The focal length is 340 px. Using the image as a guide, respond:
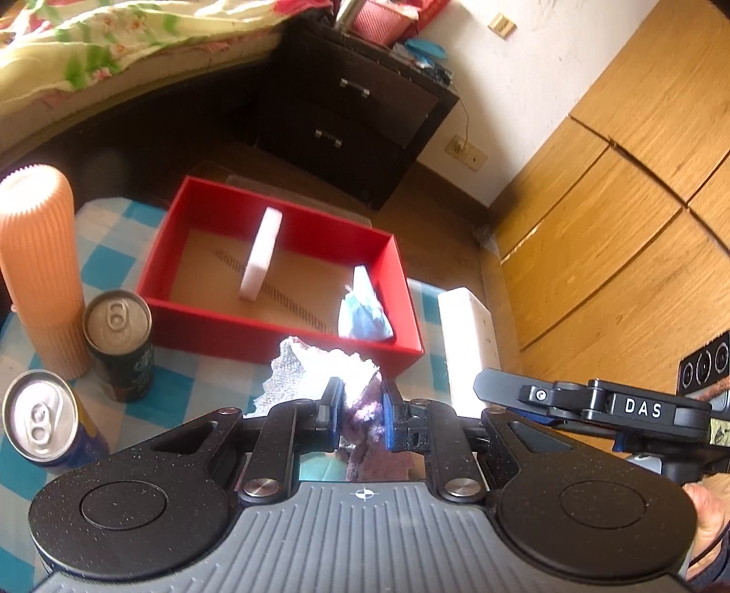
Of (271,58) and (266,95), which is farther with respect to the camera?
(266,95)

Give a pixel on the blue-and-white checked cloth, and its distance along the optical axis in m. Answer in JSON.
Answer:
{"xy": [219, 379], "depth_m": 0.299}

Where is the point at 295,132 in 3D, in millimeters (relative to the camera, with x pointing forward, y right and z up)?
(981, -221, 565)

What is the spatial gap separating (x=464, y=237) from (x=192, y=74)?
1159 mm

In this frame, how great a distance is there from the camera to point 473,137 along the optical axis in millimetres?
1235

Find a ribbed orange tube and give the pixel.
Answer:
(39, 269)

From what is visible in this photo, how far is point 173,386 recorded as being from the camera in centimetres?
27.0

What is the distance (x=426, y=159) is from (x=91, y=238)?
1.32 meters

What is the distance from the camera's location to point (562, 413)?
137 millimetres

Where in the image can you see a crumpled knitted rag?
(329, 370)

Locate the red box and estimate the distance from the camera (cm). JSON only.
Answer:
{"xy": [196, 329], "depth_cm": 26.8}

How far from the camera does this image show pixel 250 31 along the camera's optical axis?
56.6 centimetres

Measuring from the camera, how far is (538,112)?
42.91 inches

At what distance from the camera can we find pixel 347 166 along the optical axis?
3.412 ft

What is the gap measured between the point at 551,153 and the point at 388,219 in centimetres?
70.6

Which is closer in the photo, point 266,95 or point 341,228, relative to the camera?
point 341,228

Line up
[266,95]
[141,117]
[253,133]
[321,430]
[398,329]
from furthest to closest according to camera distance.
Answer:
1. [253,133]
2. [266,95]
3. [141,117]
4. [398,329]
5. [321,430]

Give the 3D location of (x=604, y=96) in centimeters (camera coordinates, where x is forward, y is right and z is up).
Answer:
(81.9, 87.0, 76.7)

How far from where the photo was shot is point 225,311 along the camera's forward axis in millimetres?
344

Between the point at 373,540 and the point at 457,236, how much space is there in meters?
1.38

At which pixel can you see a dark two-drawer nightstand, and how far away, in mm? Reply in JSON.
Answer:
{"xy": [347, 110], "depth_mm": 897}

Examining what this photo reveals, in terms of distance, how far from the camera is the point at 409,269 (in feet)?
3.38
